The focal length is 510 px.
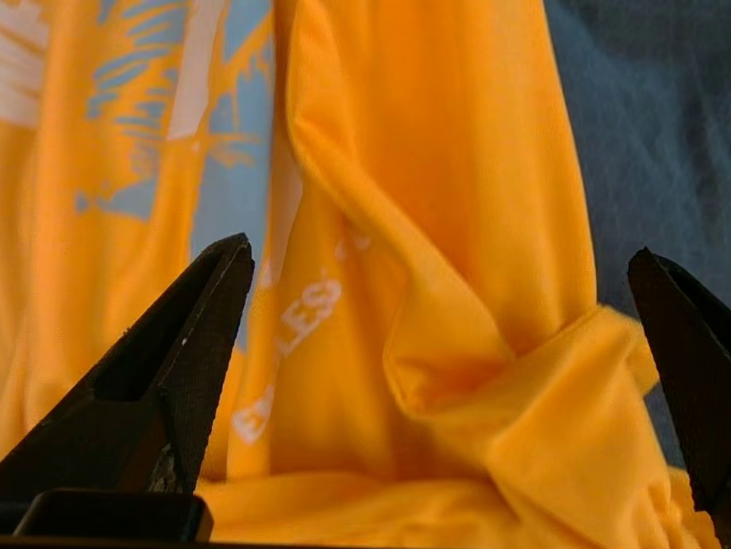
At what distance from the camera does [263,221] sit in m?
0.143

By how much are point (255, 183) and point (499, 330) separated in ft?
0.261

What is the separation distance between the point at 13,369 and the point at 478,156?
15.3 centimetres

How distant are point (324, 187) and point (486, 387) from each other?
0.074 meters

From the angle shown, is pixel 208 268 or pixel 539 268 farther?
pixel 539 268

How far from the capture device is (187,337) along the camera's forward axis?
82mm

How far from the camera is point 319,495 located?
163 mm

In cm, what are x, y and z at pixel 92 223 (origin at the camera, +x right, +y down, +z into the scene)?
(-7.5, -1.4, 14.6)

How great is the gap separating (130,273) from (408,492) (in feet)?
0.342

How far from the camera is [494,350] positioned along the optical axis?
0.473ft

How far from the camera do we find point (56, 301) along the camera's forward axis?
149mm

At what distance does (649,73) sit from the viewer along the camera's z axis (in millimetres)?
150

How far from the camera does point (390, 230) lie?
5.35 inches

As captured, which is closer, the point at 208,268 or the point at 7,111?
the point at 208,268

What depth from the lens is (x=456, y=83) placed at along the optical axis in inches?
5.33

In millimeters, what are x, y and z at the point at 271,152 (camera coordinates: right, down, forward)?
(-25, -33, 140)

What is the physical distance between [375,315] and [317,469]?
0.181 feet

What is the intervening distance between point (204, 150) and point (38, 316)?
0.067 meters

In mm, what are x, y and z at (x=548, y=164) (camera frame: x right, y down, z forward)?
(51, -31, 139)

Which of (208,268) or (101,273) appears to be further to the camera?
(101,273)

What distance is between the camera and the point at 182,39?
135 mm
